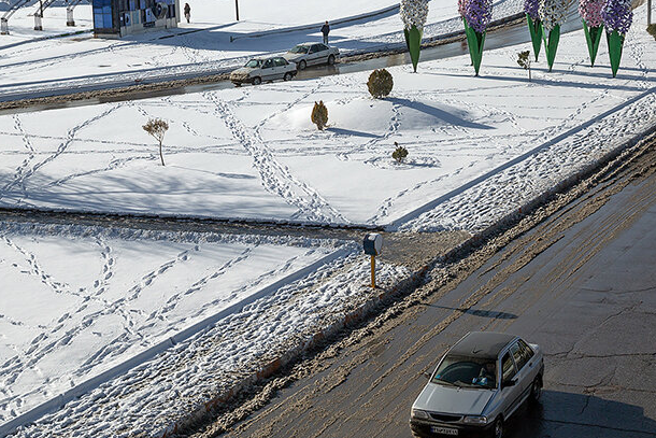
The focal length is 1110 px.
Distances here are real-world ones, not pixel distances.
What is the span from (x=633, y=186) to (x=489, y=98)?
41.6ft

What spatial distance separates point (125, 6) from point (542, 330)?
156ft

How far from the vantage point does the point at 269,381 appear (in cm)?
1689

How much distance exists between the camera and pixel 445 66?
47.3 metres

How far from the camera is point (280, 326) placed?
18784 mm

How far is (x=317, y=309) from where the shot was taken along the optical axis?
1958 cm

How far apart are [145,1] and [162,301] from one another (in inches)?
1790

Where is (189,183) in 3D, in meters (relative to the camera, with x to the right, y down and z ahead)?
(-3.63, -0.93, 29.22)

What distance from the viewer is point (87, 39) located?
203 ft

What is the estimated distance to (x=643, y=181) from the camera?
27591 mm

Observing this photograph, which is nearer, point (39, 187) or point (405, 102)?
point (39, 187)

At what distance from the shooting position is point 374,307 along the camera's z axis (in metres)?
19.9

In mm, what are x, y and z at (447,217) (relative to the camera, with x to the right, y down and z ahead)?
(2680, -24, 24901)

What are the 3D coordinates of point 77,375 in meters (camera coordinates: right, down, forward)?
(-3.82, 2.38, 16.98)

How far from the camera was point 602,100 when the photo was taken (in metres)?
38.0

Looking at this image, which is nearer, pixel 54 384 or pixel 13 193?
pixel 54 384

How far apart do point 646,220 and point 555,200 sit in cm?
246

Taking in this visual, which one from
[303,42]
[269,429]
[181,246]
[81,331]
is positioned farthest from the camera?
[303,42]

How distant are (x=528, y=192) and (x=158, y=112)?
17062 millimetres

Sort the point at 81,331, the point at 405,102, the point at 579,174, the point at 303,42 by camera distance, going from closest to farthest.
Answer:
the point at 81,331
the point at 579,174
the point at 405,102
the point at 303,42

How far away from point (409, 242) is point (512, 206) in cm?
349

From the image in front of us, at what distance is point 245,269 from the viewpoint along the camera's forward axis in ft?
71.8

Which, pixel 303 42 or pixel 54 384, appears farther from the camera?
pixel 303 42
